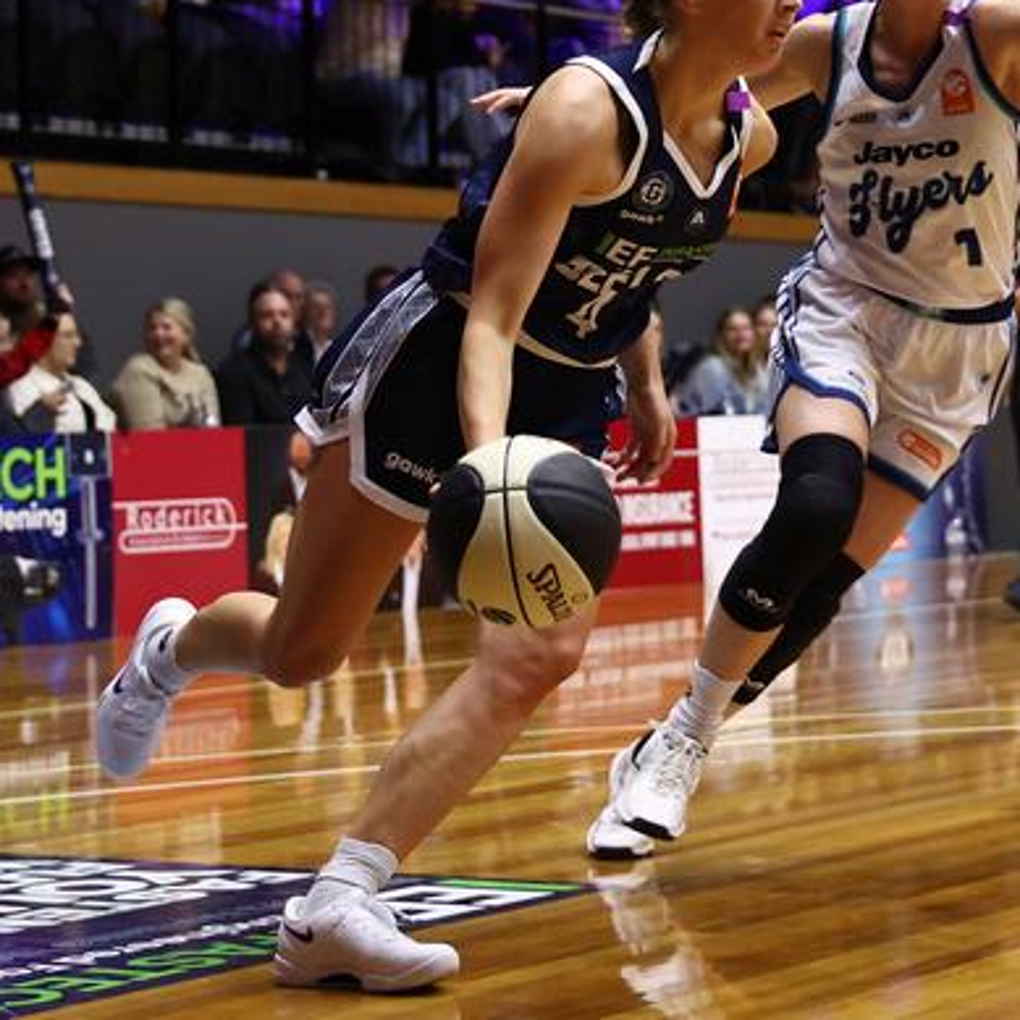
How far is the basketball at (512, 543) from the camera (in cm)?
366.6
